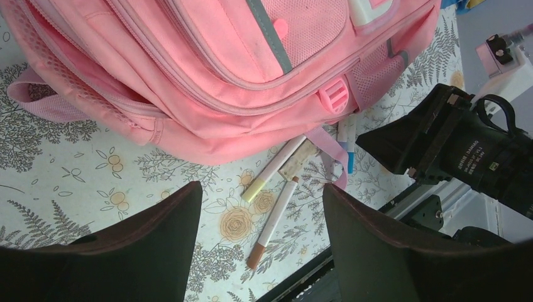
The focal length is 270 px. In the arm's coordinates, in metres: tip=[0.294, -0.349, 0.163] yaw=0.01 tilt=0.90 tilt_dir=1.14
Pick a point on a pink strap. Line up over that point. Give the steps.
Pink strap: at (50, 108)
Spot straight below the gripper: (205, 163)
Offset right in the picture: about -0.120 m
Offset up in the picture: about 0.048 m
Picture right, in the arm's axes = (cos(yaw), sin(yaw)) = (cos(0.01), sin(0.01)) = (1.000, 0.010)
Picture up, in the arm's axes = (-sin(yaw), cos(yaw)) = (-0.010, 1.000)
Move = offset right * picture right + offset up * picture up = -0.120 * (1.000, 0.010) + 0.048 * (-0.010, 1.000) = (-0.120, 0.047) m
Target = tip + move = (0.294, -0.349) + (-0.120, 0.047) = (0.174, -0.302) m
Length of the move = sqrt((-0.120)^2 + 0.047^2) = 0.129 m
Lined up before moving (within 0.02 m)? 0.129 >= 0.02, so no
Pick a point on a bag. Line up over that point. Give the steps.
Bag: at (212, 78)
Spot straight below the gripper: (205, 163)
Offset right in the picture: about -0.002 m
Offset up in the picture: about 0.074 m
Picture right, in the arm's axes = (cos(yaw), sin(yaw)) = (cos(0.01), sin(0.01)) = (1.000, 0.010)
Picture up, in the arm's axes = (-sin(yaw), cos(yaw)) = (-0.010, 1.000)
Move = offset right * picture right + offset up * picture up = -0.002 * (1.000, 0.010) + 0.074 * (-0.010, 1.000) = (-0.003, 0.074) m
Target = tip + move = (0.294, -0.349) + (-0.003, 0.074) = (0.291, -0.275) m
Length of the move = sqrt((-0.003)^2 + 0.074^2) = 0.074 m
Lined up before moving (within 0.02 m)? 0.074 >= 0.02, so no
